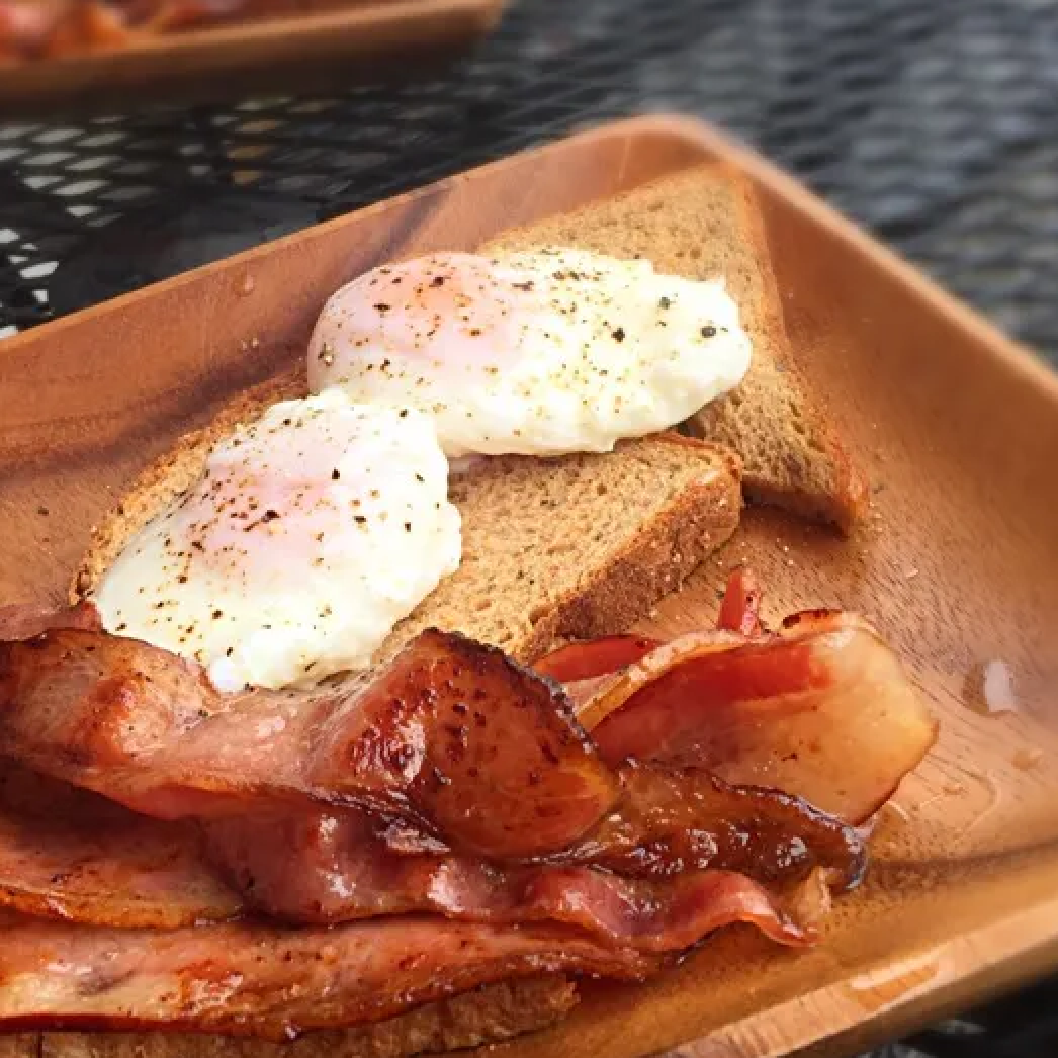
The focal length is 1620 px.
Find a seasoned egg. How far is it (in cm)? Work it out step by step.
Pixel: (531, 346)
Edges: (312, 342), (749, 355)
Apparent size = √((749 - 312)² + (355 - 342)²) = 437 px
Real size ≈ 8.4 cm
Depth = focal length · real size / apparent size = 1620 · 8.4 / 437 = 31.1 cm
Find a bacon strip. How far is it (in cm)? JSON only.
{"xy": [274, 862], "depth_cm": 23.2}
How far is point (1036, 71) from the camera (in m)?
0.386
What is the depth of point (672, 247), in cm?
34.5
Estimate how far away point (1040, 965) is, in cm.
20.7
